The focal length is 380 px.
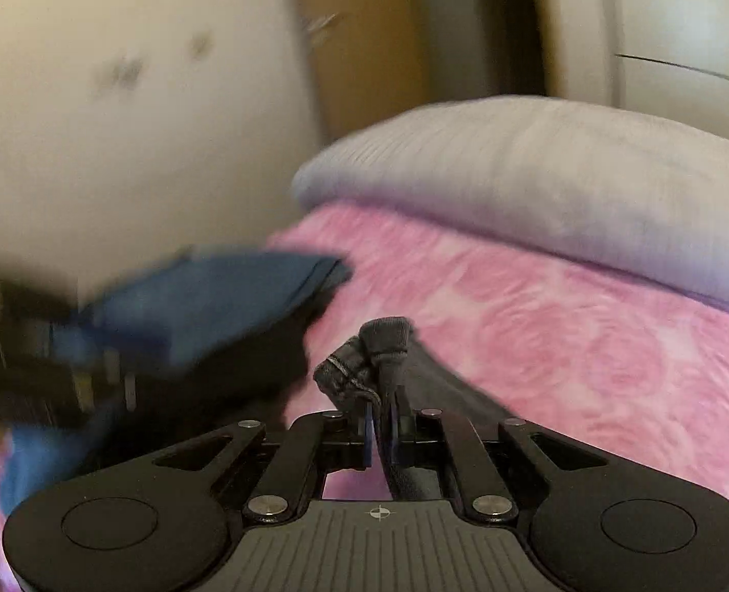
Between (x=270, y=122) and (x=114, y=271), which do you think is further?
(x=270, y=122)

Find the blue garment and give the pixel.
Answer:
(207, 301)

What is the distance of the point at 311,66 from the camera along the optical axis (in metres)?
1.456

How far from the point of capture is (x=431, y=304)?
1.604ft

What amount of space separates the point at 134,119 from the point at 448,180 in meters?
1.113

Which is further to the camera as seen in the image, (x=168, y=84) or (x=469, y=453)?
(x=168, y=84)

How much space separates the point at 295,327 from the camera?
0.452 m

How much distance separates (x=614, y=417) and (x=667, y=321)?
6.47 inches

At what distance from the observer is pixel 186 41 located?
3.457 feet

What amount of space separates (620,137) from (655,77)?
1180 millimetres

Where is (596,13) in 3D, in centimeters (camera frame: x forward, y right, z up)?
(104.2, 95.6, 121.1)

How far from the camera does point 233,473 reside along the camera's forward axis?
0.069 meters

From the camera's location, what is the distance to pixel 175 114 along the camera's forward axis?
1.129 m

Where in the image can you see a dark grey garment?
(380, 353)

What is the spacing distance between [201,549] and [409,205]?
594 millimetres

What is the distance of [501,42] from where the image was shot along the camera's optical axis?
6.882 ft

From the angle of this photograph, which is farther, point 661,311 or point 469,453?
point 661,311

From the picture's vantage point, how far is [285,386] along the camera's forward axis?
1.261 feet

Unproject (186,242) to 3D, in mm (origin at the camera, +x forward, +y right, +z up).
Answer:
(1299, -661, 202)
